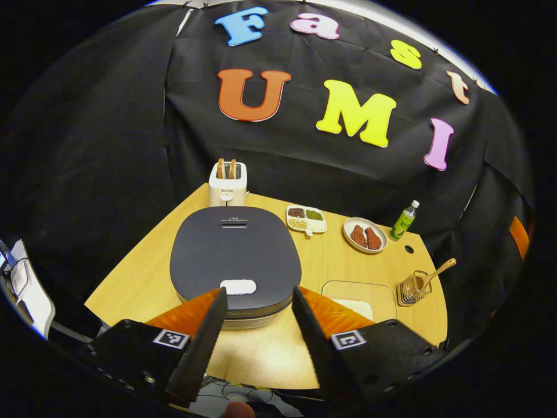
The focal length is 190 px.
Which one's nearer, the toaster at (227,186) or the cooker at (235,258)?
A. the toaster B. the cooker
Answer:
B.
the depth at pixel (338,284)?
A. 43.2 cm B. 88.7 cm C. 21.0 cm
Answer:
A.
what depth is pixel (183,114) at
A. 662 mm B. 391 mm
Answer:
A.
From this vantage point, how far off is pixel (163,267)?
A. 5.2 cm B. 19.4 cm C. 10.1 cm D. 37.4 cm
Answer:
D.
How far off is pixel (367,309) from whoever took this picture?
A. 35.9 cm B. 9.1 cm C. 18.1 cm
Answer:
A.
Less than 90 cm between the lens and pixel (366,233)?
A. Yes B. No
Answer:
A.
